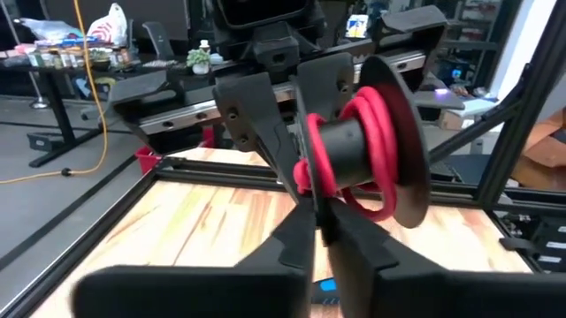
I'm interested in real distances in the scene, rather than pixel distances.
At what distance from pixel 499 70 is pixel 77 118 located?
14.907 feet

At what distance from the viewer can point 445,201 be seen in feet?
2.01

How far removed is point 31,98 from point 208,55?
338.2 centimetres

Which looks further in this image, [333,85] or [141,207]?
[141,207]

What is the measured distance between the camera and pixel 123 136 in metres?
2.83

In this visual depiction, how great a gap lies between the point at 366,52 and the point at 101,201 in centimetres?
218.9

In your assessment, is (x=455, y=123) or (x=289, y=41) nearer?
(x=289, y=41)

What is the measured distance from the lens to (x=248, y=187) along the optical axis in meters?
0.65

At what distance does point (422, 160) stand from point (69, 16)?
4.16m

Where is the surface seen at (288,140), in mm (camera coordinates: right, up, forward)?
(1, 10, 140)

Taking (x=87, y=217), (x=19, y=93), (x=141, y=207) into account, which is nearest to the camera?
(x=141, y=207)

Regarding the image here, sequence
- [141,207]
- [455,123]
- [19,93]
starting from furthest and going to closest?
[19,93]
[455,123]
[141,207]

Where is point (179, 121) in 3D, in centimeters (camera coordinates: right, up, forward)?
(-6.1, 2.3, 16.5)

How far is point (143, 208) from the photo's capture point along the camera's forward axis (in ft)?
1.87

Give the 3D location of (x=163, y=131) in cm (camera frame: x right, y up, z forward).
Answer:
(-7.3, 1.8, 16.9)

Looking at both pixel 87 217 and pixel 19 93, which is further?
pixel 19 93

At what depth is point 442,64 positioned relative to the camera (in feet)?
10.89

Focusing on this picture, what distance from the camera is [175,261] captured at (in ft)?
1.50

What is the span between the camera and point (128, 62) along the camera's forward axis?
1.96 meters

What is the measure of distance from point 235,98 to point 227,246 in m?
0.40

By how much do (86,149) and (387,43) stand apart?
10.042 feet

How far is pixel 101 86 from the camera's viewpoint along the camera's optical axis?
295.2 centimetres

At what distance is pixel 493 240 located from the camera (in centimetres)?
52.6
